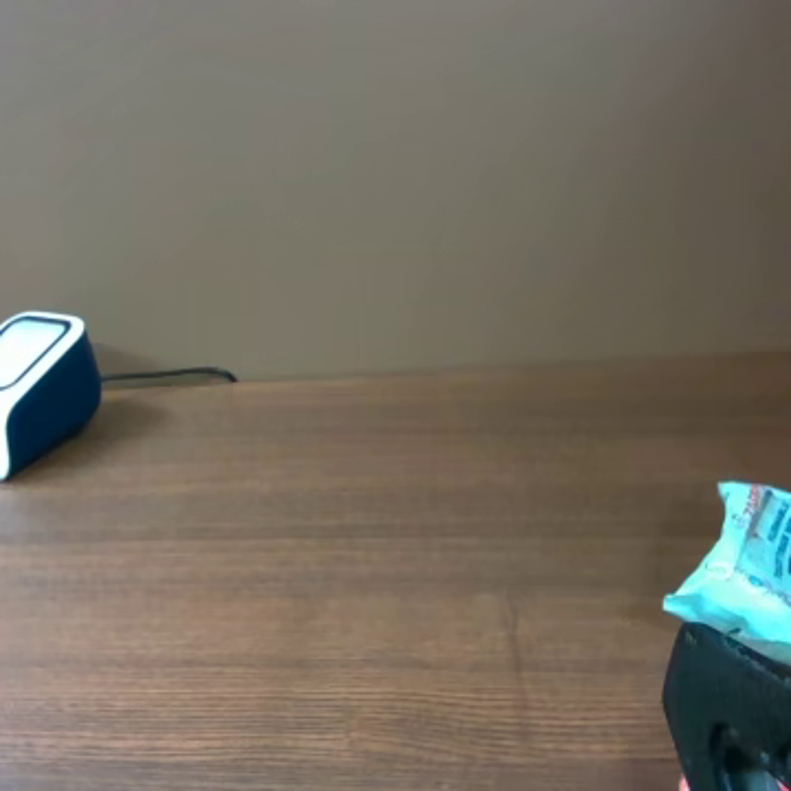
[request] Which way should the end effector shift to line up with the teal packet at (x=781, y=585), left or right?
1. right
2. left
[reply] 1.
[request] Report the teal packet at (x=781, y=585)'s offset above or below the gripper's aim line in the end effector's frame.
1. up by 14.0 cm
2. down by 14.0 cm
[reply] 2.
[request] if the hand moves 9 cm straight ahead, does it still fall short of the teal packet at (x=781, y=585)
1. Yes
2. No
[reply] 1.
